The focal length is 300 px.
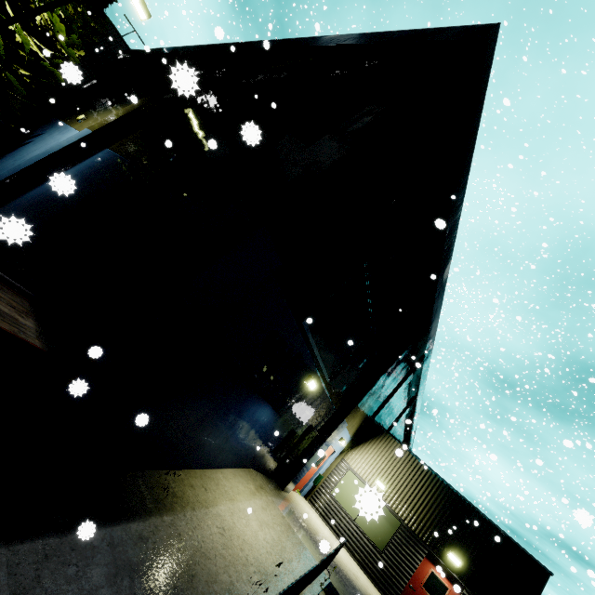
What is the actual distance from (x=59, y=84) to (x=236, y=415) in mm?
24076

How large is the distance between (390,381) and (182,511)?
11.6 metres

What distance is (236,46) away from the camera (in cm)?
1007

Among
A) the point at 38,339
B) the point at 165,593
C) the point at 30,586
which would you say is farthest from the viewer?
the point at 165,593

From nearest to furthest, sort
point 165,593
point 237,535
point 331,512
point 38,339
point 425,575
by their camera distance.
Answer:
1. point 38,339
2. point 165,593
3. point 237,535
4. point 425,575
5. point 331,512

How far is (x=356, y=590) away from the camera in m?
8.90

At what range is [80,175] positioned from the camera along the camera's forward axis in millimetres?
9438

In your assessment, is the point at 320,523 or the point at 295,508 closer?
the point at 295,508

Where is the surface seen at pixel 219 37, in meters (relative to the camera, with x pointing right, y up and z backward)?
(-1.10, 3.70, -4.23)

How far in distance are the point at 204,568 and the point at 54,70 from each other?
18104 millimetres

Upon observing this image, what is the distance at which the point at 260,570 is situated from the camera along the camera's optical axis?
19.9 feet

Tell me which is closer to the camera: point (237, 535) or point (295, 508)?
point (237, 535)

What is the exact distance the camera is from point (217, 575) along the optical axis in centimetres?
525

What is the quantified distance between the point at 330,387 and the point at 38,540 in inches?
328

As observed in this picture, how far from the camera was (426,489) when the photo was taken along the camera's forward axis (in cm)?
1342

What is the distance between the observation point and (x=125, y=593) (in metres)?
3.98

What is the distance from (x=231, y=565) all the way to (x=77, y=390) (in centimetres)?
500

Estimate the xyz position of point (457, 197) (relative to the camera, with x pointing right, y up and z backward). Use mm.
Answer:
(4260, 2655, -7902)

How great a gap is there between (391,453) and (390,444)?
0.38 metres

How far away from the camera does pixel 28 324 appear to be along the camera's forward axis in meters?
3.07

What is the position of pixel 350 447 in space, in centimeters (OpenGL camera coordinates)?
(272, -763, -1512)

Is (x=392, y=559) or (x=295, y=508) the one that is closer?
(x=295, y=508)

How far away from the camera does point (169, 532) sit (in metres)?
5.30
